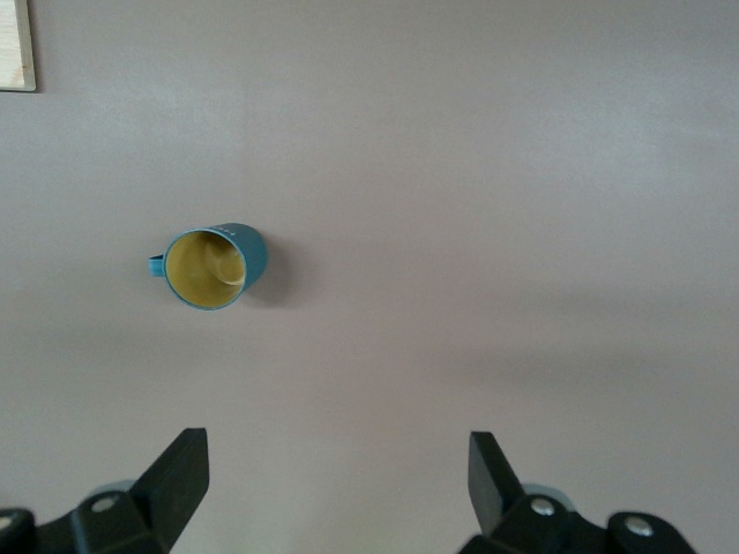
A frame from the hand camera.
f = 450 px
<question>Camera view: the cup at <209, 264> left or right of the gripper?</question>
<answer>Left!</answer>
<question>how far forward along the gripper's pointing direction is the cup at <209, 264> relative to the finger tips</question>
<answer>About 36.8 centimetres along the axis.</answer>
